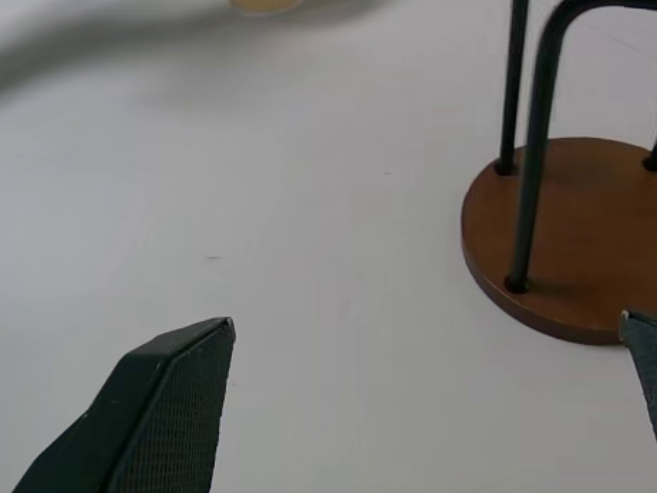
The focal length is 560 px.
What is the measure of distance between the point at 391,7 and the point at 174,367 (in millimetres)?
374

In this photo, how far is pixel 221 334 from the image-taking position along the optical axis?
0.097 m

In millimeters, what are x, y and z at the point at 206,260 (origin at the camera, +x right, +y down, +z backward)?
(-55, 7, -260)

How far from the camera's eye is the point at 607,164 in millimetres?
240

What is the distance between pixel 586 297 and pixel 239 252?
0.488 ft

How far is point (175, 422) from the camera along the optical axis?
74 millimetres

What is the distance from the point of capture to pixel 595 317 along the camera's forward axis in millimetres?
191

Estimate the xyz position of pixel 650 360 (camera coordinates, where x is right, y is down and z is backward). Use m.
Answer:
(0.054, 0.019, -0.090)

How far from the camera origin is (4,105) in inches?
15.08

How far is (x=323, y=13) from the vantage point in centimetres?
40.3

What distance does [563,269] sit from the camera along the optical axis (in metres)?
0.206

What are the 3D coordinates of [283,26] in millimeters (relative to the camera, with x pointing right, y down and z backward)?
(-31, -154, -398)

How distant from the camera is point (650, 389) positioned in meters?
0.090

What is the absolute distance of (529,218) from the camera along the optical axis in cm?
17.8

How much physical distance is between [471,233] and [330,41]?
206mm

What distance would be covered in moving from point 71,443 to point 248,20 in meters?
0.394
